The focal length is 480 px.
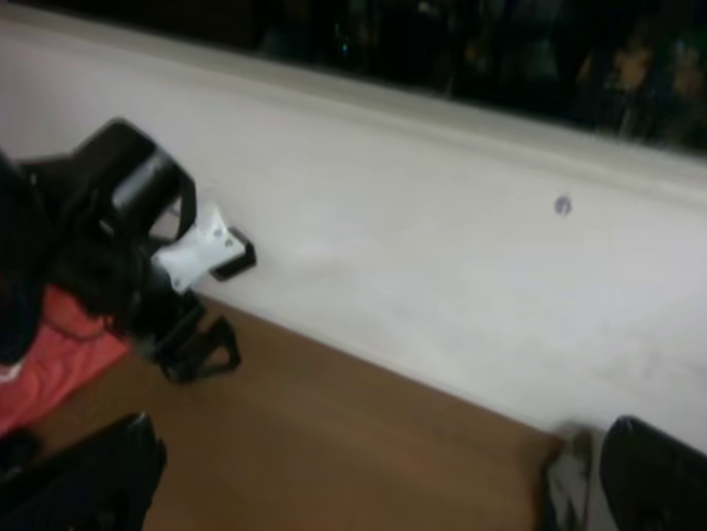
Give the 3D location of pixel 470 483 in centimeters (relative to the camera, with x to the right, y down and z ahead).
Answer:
(14.5, 26.8, 58.1)

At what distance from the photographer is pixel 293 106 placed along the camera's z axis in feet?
1.844

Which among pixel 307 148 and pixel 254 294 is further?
pixel 254 294

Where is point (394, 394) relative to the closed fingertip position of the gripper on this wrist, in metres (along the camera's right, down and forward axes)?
(0.054, 0.150, 0.588)

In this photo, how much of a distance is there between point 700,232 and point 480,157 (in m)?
0.220

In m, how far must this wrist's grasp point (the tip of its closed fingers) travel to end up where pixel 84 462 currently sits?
0.050

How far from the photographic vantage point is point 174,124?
663mm

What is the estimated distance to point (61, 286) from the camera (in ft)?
1.141

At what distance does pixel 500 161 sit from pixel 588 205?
0.099 metres

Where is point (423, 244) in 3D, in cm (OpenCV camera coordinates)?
(8.6, -2.6, 58.0)

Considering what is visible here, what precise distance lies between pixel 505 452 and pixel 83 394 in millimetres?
564

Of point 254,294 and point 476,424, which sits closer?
point 476,424

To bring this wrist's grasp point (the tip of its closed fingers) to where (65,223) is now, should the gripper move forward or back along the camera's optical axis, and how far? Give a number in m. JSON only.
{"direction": "forward", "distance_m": 0.225}

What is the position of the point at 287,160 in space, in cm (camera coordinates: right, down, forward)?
(-8.1, -13.2, 60.6)

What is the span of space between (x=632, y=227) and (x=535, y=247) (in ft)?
0.322

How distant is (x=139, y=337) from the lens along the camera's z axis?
1.306 feet

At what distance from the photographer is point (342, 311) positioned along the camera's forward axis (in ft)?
2.319

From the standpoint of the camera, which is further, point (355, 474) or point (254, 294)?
point (254, 294)

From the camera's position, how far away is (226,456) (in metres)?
0.591

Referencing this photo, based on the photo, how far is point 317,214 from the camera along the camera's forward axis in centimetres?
63.2

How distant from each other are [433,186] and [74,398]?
1.766 feet

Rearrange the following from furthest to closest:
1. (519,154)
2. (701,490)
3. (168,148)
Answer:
(168,148)
(519,154)
(701,490)

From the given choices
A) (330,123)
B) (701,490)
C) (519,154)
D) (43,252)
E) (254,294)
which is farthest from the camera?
(254,294)

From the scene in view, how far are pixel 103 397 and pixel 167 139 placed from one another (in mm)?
361

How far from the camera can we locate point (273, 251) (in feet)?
2.313

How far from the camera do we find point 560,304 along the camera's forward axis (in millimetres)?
538

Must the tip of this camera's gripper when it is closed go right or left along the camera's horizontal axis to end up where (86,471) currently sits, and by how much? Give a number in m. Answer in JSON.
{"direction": "left", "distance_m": 0.045}
